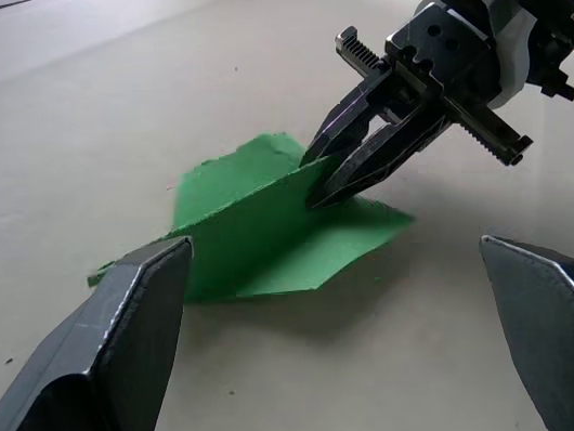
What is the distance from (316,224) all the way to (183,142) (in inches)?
3.51

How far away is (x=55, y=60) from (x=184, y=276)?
21.6cm

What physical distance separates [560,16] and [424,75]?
5.6 centimetres

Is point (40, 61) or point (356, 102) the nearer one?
point (356, 102)

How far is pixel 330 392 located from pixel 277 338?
2.9 cm

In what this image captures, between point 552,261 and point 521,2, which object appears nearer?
point 552,261

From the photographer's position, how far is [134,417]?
0.07 meters

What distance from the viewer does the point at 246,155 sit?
0.764 ft

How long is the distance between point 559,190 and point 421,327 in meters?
0.18

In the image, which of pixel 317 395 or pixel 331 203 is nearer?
pixel 317 395

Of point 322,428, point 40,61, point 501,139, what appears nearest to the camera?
point 322,428

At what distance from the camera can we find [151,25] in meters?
0.30

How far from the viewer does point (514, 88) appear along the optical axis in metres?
0.20

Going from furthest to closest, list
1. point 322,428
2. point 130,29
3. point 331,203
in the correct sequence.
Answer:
point 130,29, point 331,203, point 322,428

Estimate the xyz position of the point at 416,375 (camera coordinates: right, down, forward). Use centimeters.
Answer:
(5.4, 6.7, 17.6)

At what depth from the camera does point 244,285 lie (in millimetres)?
179

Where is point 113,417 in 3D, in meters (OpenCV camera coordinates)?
(-0.025, 0.029, 0.062)

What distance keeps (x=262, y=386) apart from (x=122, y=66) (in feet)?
0.68

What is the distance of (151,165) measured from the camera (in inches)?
8.67

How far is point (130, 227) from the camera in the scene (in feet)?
0.63

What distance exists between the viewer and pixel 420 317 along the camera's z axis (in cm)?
19.6

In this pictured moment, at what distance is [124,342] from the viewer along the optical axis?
0.07 m

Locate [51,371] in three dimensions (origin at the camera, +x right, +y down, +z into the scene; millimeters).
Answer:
(-32, 21, 58)
